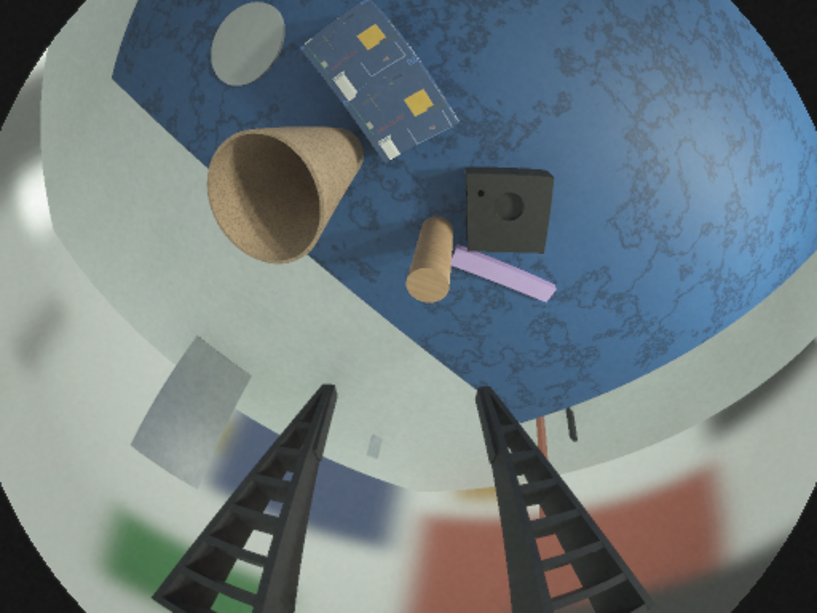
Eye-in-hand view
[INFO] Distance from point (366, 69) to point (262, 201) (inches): 4.8 inches
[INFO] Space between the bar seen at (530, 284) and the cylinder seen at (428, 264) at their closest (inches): 0.3 inches
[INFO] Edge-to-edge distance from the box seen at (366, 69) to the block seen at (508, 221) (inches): 1.6 inches
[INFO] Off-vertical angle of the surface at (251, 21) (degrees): 90 deg
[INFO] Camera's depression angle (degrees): 47 deg
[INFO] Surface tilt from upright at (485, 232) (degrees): 90 deg
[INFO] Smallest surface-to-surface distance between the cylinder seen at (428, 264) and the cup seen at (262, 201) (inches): 2.6 inches
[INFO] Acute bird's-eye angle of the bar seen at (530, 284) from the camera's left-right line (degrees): 16 deg
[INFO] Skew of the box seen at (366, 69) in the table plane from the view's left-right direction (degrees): 58 deg
